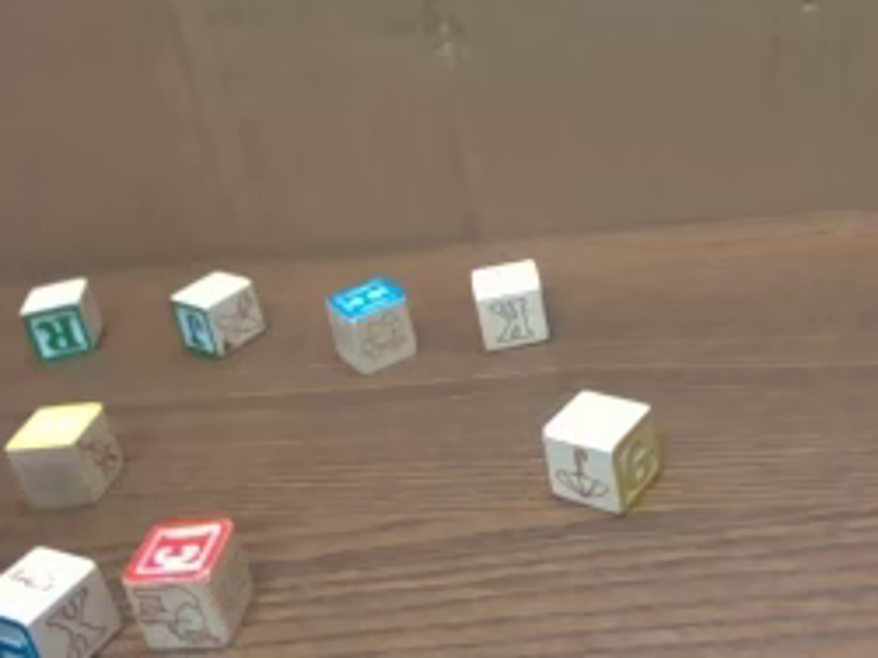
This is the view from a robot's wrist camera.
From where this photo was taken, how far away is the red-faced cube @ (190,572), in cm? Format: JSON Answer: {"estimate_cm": 36.6}
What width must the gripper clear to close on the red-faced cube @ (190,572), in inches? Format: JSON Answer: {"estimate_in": 1.5}
